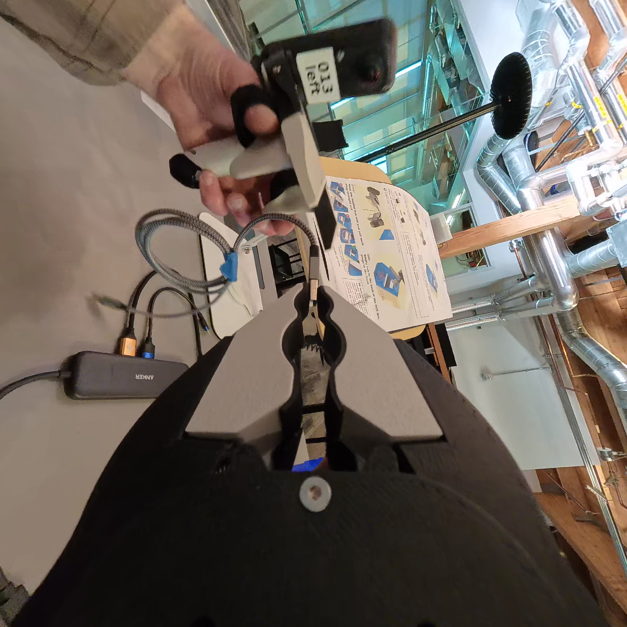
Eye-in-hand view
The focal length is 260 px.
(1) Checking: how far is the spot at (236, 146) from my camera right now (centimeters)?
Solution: 20.6
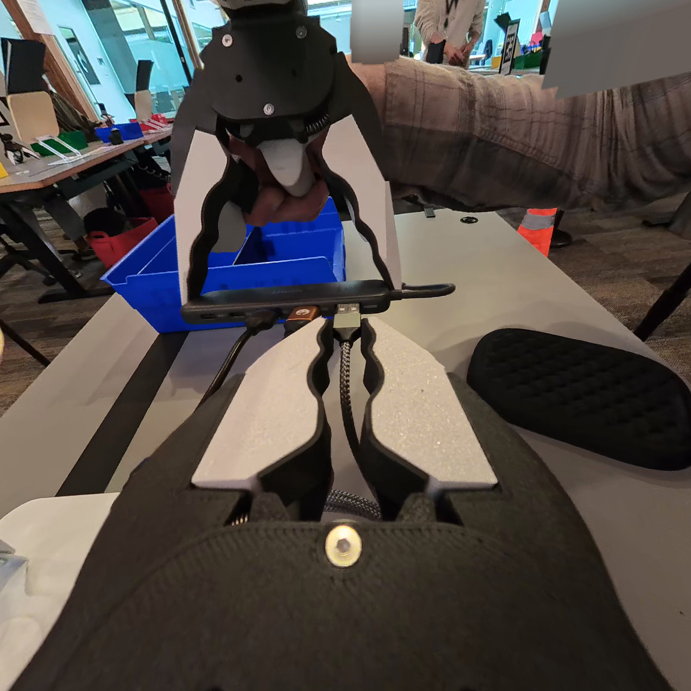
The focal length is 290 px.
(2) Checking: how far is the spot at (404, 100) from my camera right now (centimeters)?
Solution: 22.7
